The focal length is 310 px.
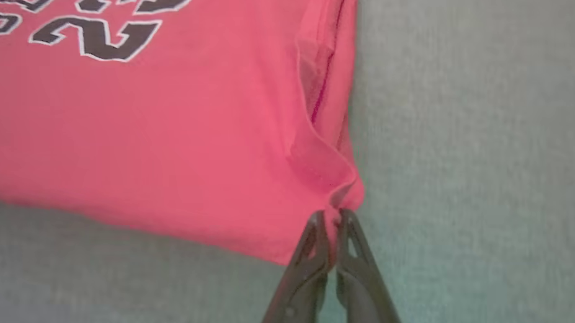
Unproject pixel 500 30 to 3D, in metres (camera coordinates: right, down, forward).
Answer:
(0.162, -0.101, 0.223)

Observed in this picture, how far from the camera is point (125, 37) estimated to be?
21.9cm

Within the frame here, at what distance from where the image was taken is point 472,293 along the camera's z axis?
5.54 inches

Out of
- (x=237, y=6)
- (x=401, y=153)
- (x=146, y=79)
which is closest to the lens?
(x=401, y=153)

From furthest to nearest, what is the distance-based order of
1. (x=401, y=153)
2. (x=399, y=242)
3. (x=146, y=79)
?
(x=146, y=79), (x=401, y=153), (x=399, y=242)

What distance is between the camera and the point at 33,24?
0.768 feet

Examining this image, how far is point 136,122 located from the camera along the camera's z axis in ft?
0.593

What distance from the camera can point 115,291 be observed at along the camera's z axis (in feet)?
0.537

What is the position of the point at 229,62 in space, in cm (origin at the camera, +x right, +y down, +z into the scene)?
(-3.4, -5.9, 19.7)

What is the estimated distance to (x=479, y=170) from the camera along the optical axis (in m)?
0.169

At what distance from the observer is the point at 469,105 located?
7.47 inches

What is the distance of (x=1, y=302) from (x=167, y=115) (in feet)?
0.442

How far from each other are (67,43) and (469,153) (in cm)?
26.4

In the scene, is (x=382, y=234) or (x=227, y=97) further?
(x=227, y=97)

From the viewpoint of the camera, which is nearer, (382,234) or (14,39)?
(382,234)

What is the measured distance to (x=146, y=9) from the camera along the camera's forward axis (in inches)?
9.17

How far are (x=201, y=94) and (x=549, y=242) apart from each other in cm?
21.4

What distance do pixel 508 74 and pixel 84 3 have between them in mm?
304

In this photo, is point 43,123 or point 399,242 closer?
point 399,242

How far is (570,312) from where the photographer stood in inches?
5.17

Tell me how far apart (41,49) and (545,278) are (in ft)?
1.089

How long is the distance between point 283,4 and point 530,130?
0.595 feet

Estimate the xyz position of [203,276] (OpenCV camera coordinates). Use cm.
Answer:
(-4.4, 6.0, 16.1)
